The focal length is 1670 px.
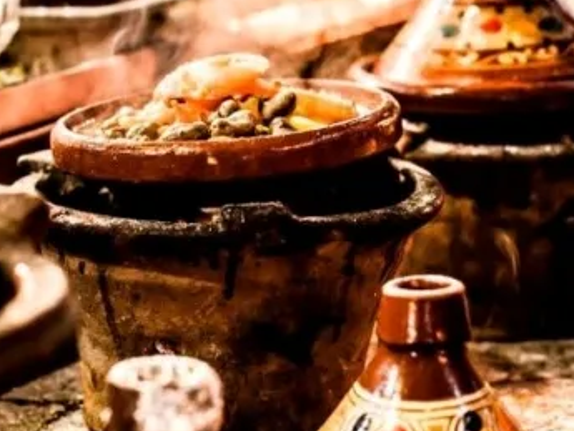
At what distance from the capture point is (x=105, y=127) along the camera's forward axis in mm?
2636

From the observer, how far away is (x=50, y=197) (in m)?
2.57

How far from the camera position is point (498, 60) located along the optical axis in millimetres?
3204

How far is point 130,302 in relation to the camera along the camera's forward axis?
249cm

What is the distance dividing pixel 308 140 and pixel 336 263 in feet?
0.63

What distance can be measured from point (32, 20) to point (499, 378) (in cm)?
127

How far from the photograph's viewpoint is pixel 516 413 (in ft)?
9.40

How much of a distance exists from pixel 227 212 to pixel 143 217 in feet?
0.55

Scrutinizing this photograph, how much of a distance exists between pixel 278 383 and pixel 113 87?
3.72 feet

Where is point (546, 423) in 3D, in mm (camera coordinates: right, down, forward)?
(437, 350, 2823)

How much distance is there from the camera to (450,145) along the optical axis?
3.20 m

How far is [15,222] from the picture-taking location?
173 cm

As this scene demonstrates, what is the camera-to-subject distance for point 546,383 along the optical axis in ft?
10.0

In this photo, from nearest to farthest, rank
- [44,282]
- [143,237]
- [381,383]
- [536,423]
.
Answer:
[44,282] → [381,383] → [143,237] → [536,423]

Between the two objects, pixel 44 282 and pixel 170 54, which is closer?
pixel 44 282

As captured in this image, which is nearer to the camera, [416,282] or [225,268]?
[416,282]

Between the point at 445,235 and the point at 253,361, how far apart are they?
853 millimetres

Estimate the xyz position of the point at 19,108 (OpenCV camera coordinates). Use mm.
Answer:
(-512, -204, 3197)

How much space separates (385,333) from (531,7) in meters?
1.42

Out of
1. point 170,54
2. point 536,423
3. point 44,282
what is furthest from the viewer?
point 170,54

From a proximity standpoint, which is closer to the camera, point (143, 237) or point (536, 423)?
point (143, 237)

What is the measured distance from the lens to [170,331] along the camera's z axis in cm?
249

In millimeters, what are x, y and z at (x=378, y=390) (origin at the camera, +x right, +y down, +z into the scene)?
(110, 210, 2025)
